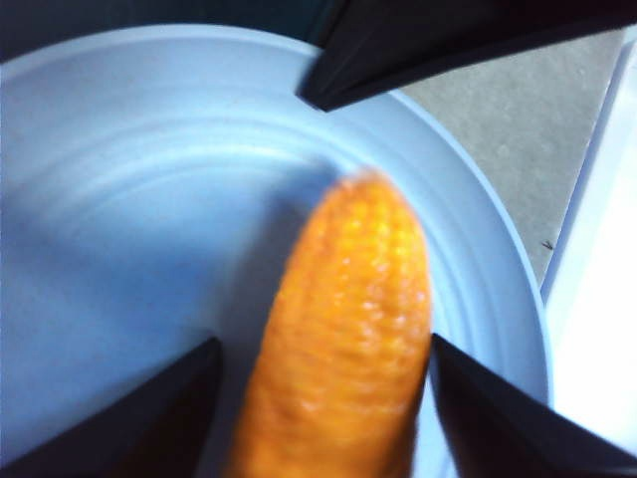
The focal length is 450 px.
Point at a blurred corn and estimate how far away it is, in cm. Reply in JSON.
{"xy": [343, 330], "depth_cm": 10.7}
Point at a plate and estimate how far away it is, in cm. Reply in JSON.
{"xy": [120, 199], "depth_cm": 12.6}
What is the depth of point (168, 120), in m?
0.12
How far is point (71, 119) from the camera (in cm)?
11.2
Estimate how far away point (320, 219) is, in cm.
12.1
